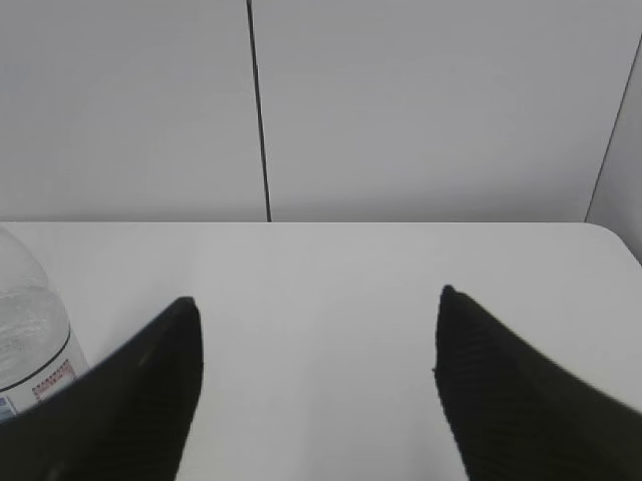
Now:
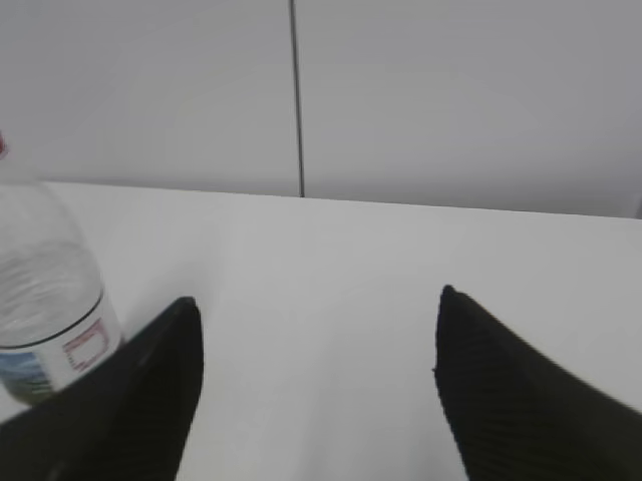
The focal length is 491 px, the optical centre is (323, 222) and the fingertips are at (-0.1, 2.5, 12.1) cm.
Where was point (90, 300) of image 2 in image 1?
[58, 341]
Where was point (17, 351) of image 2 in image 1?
out of view
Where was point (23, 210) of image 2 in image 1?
out of view
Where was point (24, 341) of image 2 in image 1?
out of view
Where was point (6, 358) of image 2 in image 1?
out of view
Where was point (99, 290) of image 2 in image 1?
[67, 330]
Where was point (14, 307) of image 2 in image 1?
out of view
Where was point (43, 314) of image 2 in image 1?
[13, 359]
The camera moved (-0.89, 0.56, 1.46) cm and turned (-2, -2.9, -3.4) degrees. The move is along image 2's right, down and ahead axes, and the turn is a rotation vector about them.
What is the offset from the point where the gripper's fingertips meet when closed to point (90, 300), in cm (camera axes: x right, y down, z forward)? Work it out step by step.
Same point in image 1: (58, 341)
Lens distortion: small
With the camera's turn undone = (58, 341) rotated by (2, 2.9, 3.4) degrees = (85, 306)
Parallax in y = 306 - 300 = 6 px, too small to triangulate
Depth ≈ 24.7 cm
Right of the camera = (x - centre x) * depth / focal length = (90 - 323) * 24.7 / 491 = -11.7 cm
Down from the camera = (y - centre y) * depth / focal length = (300 - 222) * 24.7 / 491 = 3.9 cm
From the fingertips = (right, down, depth) - fingertips = (-11.7, 3.9, 24.7) - (-0.1, 2.5, 12.1) = (-11.6, 1.4, 12.6) cm
If I closed now, would that point be between the fingertips? no
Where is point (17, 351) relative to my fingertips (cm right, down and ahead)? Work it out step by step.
Same point in image 1: out of view, so can't triangulate
Depth ≈ 22.8 cm
Right of the camera ≈ -14.0 cm
Down from the camera ≈ 5.9 cm
From the fingertips = (right, down, depth) - fingertips = (-14.0, 5.9, 22.8) - (-0.1, 2.5, 12.1) = (-13.9, 3.4, 10.7) cm
If I closed now, would that point be between the fingertips? no
